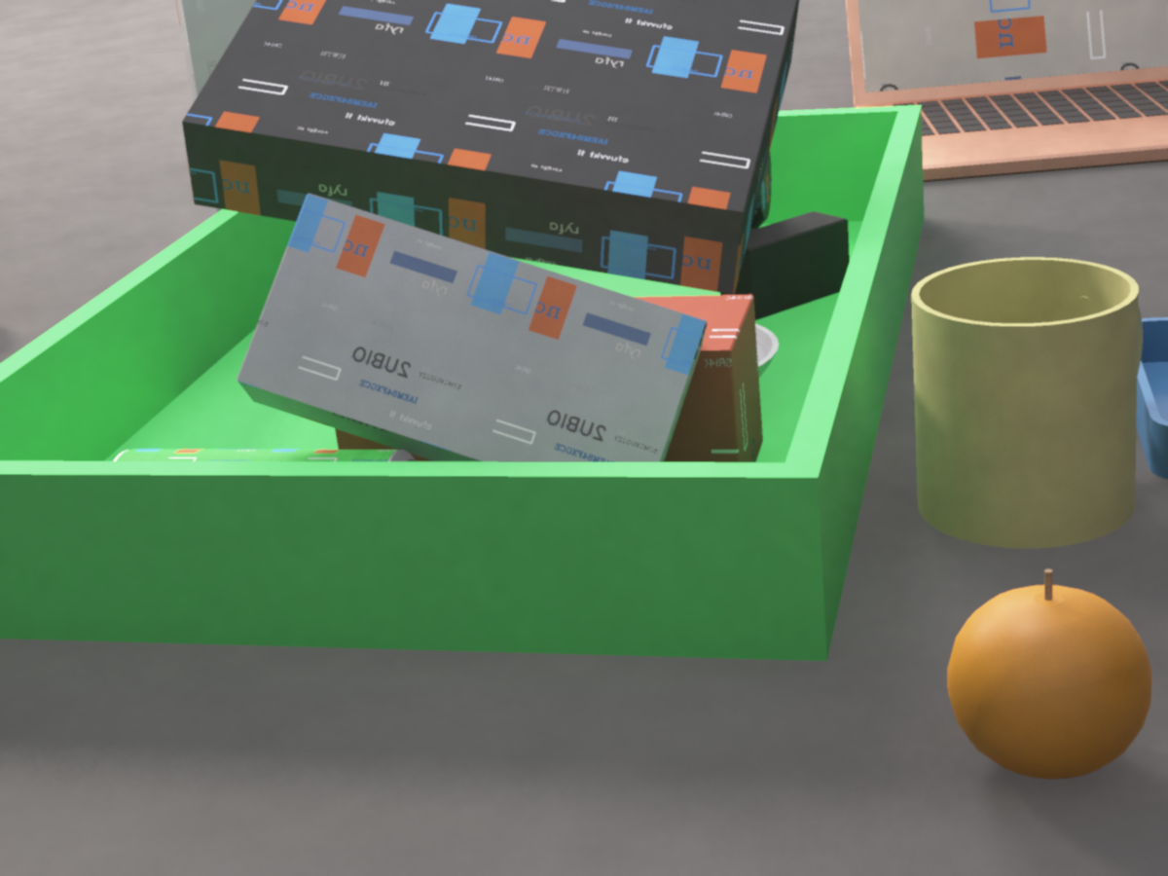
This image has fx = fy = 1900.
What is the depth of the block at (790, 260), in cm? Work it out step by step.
Real size ≈ 4.9 cm
Endpoints: (779, 222), (804, 304)
Size in the image = √((804 - 779)² + (304 - 222)²) = 86 px
Depth = focal length · real size / size in the image = 1900 · 4.9 / 86 = 108.3 cm
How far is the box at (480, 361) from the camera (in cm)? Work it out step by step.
Real size ≈ 17.7 cm
Endpoints: (268, 294), (675, 424)
Size in the image = √((675 - 268)² + (424 - 294)²) = 427 px
Depth = focal length · real size / size in the image = 1900 · 17.7 / 427 = 78.8 cm
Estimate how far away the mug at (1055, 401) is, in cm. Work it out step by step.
Real size ≈ 8.9 cm
Endpoints: (915, 406), (1136, 399)
Size in the image = √((1136 - 915)² + (406 - 399)²) = 221 px
Depth = focal length · real size / size in the image = 1900 · 8.9 / 221 = 76.5 cm
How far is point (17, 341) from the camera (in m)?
1.184
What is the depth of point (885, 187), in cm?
104.6
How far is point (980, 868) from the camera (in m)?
0.584
